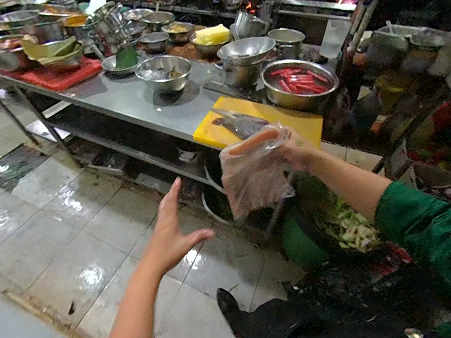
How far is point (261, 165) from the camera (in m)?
0.43
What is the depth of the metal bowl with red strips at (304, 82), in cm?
92.4
